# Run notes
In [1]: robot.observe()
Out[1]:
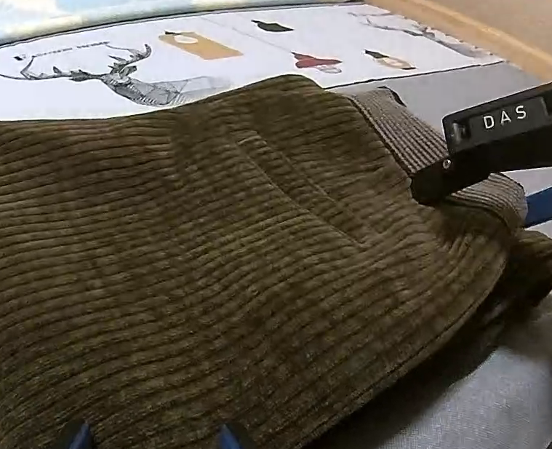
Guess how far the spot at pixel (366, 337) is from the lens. 8.4 inches
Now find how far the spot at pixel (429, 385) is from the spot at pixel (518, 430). 2.3 inches
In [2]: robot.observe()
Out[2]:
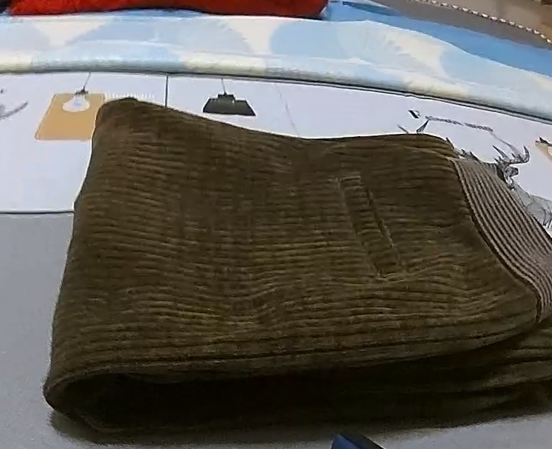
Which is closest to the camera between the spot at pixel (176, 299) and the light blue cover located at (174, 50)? The spot at pixel (176, 299)
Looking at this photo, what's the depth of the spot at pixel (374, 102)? 27.6 inches
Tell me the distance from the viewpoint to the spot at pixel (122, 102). 15.9 inches
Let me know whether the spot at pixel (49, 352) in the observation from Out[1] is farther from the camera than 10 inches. No
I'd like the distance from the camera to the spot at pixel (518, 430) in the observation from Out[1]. 9.8 inches
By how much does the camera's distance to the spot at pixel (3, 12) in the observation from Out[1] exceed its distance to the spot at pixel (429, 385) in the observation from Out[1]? 19.6 inches
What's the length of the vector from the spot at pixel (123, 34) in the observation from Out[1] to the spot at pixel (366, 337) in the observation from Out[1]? 24.4 inches
